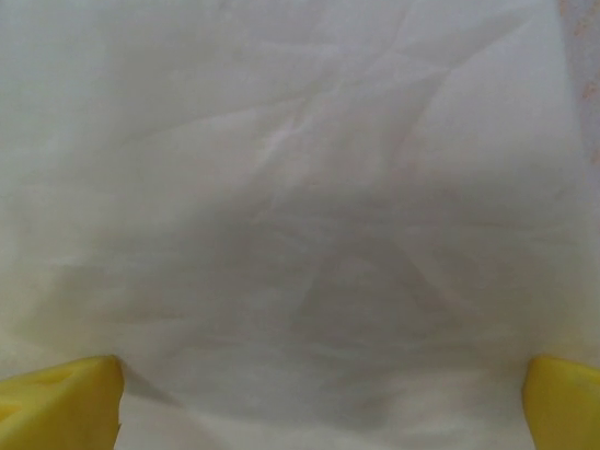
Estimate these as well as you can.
Question: Taking depth into account, what's the distance between the surface at <72, 405> and the surface at <587, 49> (millimeters)?
Answer: 696 mm

Question: Depth of the surface at <111, 430> from the viewer (millimeters)?
Answer: 90 mm

Question: In this image, which is closer: the surface at <32, 390> or the surface at <587, 49>?
Answer: The surface at <32, 390>

Question: Depth estimate for the surface at <567, 394>, please. (in millimeters)
Answer: 76 mm

Question: What's the 3D distance the surface at <567, 394> to the surface at <111, 430> (millimeters)?
Answer: 89 mm

